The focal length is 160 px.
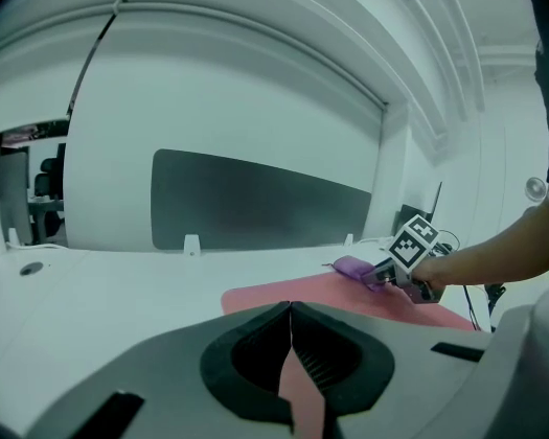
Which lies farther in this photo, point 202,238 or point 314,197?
point 314,197

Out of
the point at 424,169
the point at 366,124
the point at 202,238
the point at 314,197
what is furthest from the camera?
the point at 424,169

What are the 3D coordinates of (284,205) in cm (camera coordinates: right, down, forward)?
(3.0, -4.2, 45.9)

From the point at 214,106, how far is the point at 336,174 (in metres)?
0.699

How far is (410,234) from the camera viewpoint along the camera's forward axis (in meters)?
0.212

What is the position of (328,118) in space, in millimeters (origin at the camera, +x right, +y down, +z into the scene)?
(287, -556, 753)

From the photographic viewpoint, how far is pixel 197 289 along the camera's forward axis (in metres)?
0.263

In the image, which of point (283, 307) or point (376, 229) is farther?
point (376, 229)

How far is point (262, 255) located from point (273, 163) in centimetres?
43.5

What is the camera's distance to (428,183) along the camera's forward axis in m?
1.171

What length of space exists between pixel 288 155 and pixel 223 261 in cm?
56.1

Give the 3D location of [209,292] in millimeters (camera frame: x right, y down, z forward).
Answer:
(-118, 129, 260)

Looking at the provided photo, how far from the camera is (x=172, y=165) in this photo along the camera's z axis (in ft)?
1.022

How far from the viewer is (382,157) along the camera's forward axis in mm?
964

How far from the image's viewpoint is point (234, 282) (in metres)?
0.301

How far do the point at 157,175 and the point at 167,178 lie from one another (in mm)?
24

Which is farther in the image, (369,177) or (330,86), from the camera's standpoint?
(369,177)

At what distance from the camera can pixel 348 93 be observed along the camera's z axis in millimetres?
767

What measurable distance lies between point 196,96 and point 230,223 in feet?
1.723

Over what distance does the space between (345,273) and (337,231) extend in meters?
0.245

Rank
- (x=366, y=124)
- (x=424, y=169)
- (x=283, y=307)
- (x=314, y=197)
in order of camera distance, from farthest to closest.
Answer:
(x=424, y=169), (x=366, y=124), (x=314, y=197), (x=283, y=307)

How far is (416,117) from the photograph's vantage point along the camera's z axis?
860 millimetres

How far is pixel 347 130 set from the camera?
825 mm
